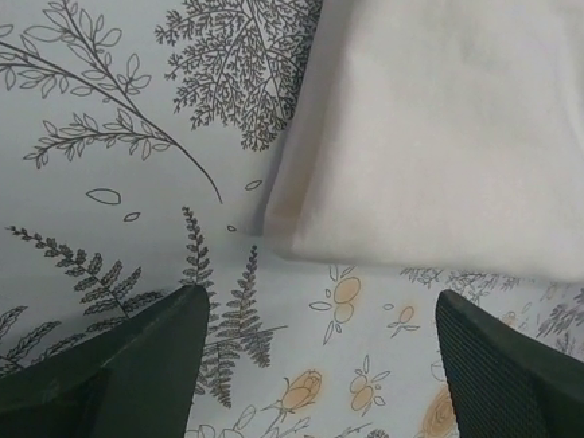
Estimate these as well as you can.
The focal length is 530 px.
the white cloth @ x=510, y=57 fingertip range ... 3.9 inches
